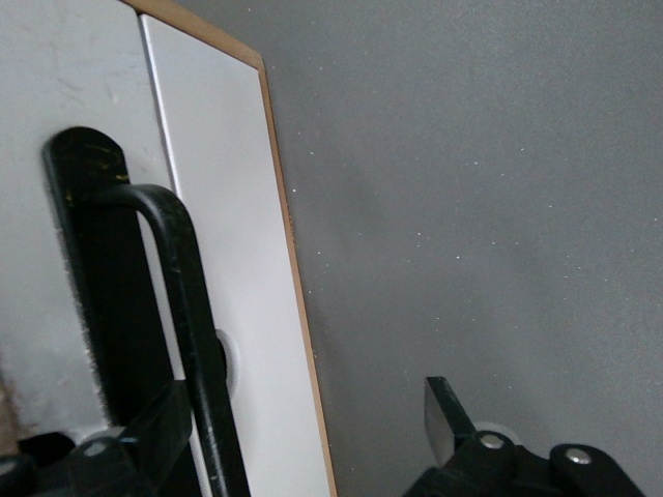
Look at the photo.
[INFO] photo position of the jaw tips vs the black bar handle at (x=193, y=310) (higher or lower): lower
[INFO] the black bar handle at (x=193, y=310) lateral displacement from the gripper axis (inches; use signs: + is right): -1.4
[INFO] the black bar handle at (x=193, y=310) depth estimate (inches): 5.0
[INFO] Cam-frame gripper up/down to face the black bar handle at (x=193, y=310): up
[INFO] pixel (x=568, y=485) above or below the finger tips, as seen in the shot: below
